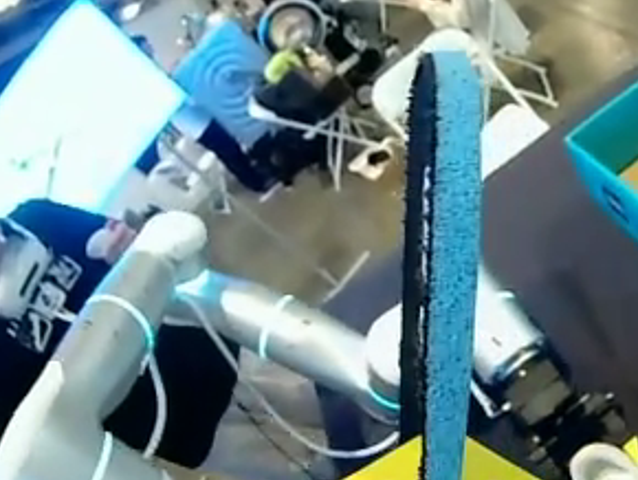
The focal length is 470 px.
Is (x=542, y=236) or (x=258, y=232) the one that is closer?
(x=542, y=236)

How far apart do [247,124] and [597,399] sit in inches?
124.39

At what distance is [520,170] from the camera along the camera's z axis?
85.5 cm

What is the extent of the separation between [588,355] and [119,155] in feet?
5.69

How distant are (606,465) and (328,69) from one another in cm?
270.7

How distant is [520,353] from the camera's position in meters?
0.49

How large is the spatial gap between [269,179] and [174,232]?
3160mm

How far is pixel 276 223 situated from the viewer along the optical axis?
342.3 centimetres

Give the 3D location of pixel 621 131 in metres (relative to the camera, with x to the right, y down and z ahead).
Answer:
(0.477, -0.189, 0.619)

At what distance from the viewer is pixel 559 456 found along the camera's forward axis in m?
0.45

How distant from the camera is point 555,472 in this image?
479 mm

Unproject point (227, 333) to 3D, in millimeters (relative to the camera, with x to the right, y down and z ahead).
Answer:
(-140, 135, 676)

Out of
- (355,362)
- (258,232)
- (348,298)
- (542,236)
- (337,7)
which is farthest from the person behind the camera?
(258,232)

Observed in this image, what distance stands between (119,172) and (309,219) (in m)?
1.56

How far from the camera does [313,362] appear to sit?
620 millimetres

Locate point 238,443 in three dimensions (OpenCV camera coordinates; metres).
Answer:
(-0.213, 0.472, 1.023)

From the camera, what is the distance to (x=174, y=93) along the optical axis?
174.9 cm

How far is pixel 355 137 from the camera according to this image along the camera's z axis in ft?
9.71

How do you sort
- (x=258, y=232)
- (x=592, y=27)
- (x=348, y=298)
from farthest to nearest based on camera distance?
(x=258, y=232)
(x=592, y=27)
(x=348, y=298)

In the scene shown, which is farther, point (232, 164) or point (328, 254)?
point (232, 164)

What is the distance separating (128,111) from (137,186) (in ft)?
10.77

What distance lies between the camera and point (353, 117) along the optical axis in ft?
10.90

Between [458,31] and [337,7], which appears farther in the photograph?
[337,7]
